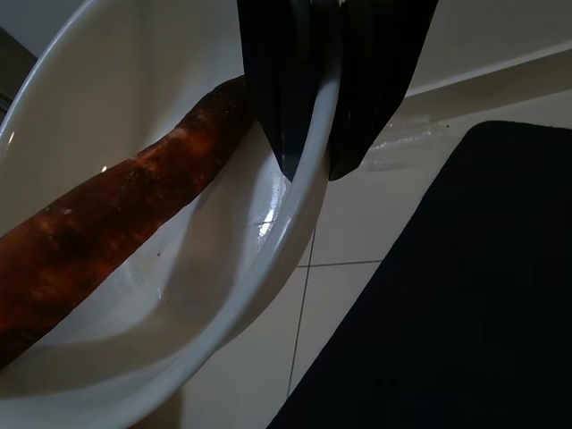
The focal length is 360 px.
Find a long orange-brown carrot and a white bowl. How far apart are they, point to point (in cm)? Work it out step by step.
Long orange-brown carrot: pixel (58, 255), depth ≈ 9.2 cm
White bowl: pixel (130, 64), depth ≈ 15.1 cm
Gap across the image ≈ 7.3 cm
Depth gap = 15.1 - 9.2 = 5.9 cm
Straight-line distance = √(gap across the image² + depth gap²) = √(7.3² + 5.9²) = 9.4 cm
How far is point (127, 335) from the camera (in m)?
0.125
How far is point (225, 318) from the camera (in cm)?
6.6
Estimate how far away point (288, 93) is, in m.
0.069
